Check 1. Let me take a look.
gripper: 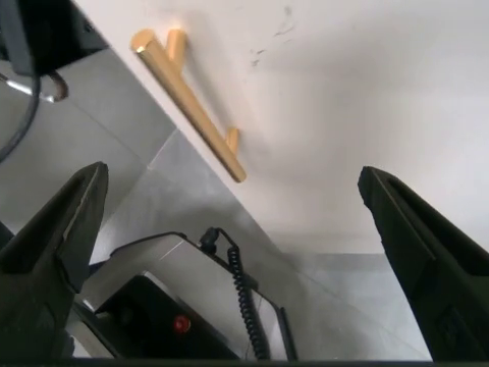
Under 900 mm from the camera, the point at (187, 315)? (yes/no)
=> Yes
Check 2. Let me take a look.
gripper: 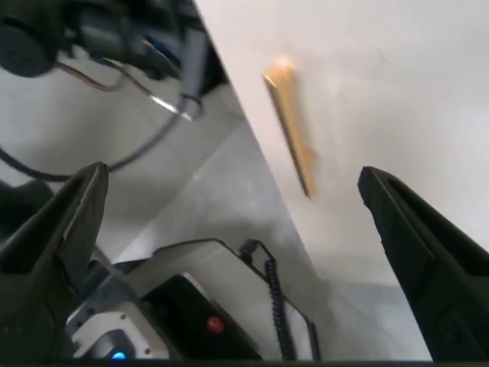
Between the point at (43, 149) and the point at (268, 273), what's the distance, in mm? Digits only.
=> 579
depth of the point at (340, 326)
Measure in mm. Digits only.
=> 775
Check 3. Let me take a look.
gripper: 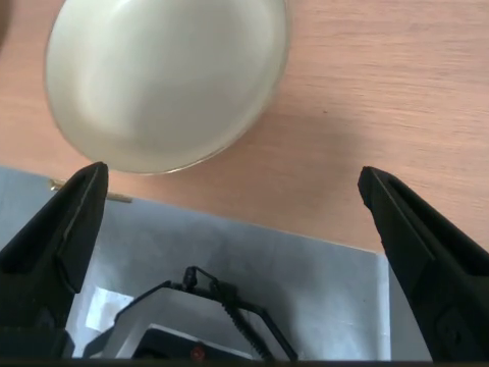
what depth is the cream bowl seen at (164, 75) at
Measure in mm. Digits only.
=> 211
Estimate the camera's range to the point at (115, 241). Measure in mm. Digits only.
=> 992
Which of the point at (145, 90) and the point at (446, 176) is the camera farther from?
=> point at (145, 90)
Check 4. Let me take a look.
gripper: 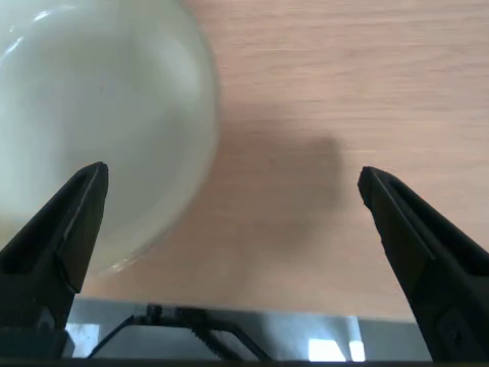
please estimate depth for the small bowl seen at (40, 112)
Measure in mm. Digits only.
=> 168
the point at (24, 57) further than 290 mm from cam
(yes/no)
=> No
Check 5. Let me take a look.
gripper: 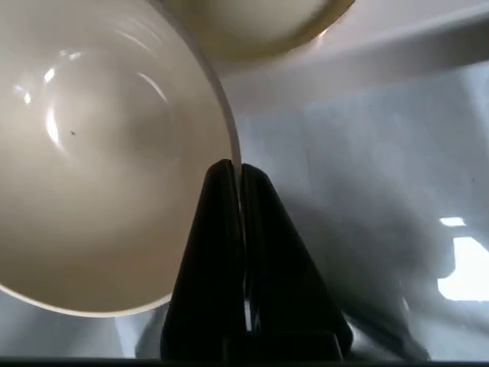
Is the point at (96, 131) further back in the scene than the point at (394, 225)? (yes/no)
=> No
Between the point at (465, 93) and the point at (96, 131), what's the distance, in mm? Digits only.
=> 577
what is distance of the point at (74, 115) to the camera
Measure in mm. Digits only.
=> 208
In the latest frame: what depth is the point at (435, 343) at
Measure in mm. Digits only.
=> 661
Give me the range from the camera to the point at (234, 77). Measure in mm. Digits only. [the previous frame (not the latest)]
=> 166
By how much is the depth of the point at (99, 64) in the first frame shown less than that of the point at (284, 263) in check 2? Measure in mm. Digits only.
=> 148
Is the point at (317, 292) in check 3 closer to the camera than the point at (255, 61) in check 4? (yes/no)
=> No
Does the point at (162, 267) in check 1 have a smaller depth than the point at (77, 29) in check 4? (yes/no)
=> No
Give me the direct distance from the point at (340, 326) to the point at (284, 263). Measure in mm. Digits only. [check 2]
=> 189
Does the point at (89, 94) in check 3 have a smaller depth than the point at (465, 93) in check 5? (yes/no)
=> Yes
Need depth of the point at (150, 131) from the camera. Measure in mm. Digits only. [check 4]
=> 164
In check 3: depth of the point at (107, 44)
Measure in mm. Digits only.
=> 220
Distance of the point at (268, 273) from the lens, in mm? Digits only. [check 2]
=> 730
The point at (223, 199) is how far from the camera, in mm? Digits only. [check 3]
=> 191
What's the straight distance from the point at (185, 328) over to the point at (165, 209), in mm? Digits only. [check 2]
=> 435
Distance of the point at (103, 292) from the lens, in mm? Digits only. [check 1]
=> 713
